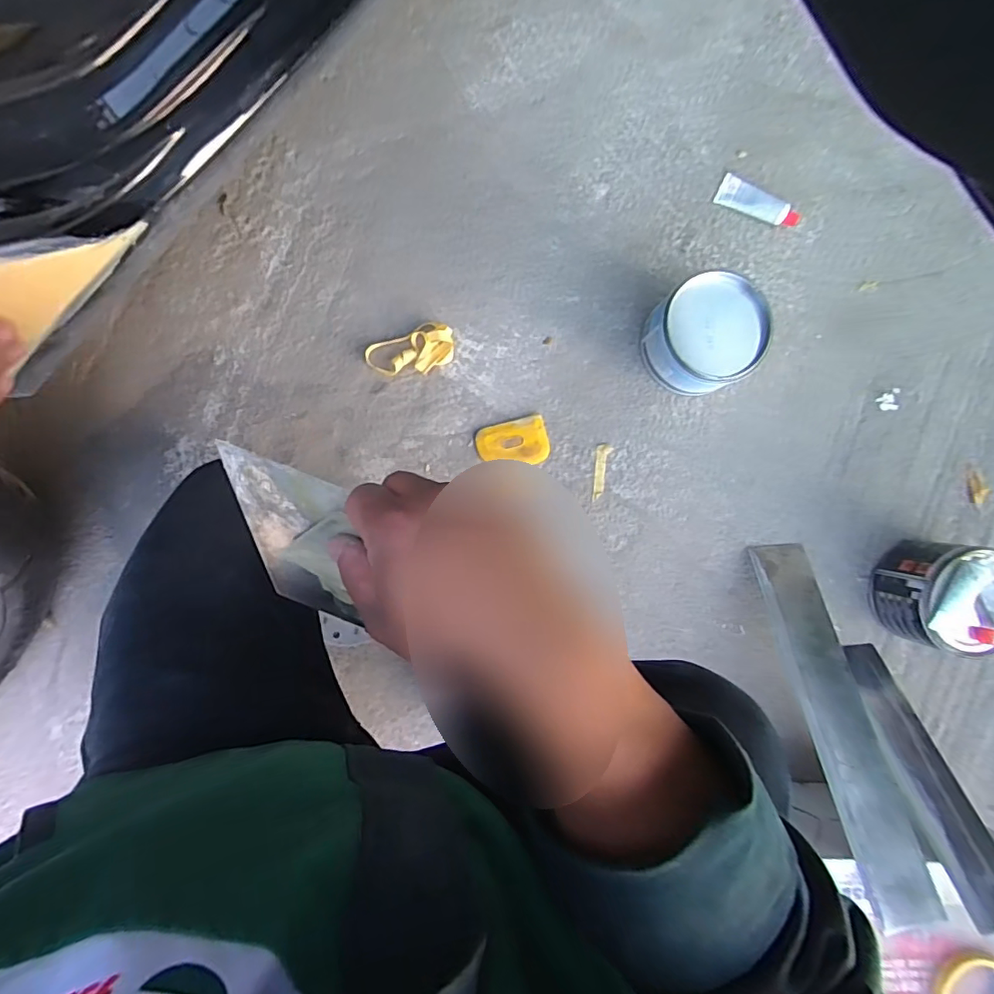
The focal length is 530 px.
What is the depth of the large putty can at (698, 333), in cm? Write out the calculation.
Edges: (641, 334), (771, 334)
Actual span ≈ 18.3 cm
Span in the image = 771 − 641 = 130 px
Depth = focal length × actual span ÷ span in the image = 530 × 18.3 ÷ 130 = 74.6 cm
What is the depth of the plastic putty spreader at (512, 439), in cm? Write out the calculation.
Edges: (473, 440), (549, 440)
Actual span ≈ 11.0 cm
Span in the image = 549 − 473 = 76 px
Depth = focal length × actual span ÷ span in the image = 530 × 11.0 ÷ 76 = 76.7 cm
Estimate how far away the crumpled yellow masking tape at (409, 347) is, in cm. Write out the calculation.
Edges: (366, 365), (453, 331)
Actual span ≈ 13.1 cm
Span in the image = √((453 − 366)² + (365 − 331)²) = 93 px
Depth = focal length × actual span ÷ span in the image = 530 × 13.1 ÷ 93 = 74.7 cm
